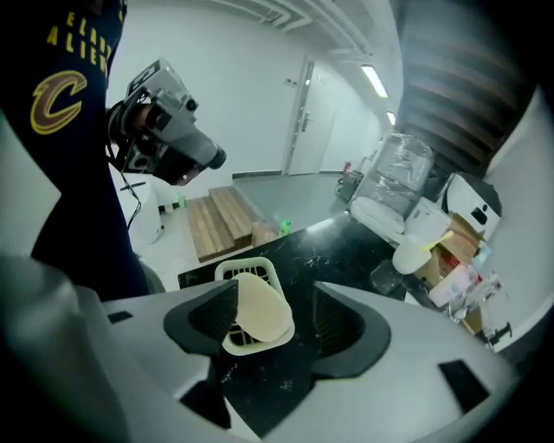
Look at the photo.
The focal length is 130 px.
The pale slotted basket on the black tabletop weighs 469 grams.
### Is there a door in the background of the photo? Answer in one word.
Yes

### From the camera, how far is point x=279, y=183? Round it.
2.0 meters.

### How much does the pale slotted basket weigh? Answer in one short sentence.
The basket weighs 469 grams.

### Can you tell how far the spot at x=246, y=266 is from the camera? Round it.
0.2 meters.

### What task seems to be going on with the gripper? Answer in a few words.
Handling a pale object at a basket

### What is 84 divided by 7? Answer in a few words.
It is 12

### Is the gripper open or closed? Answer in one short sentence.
The gripper is open.

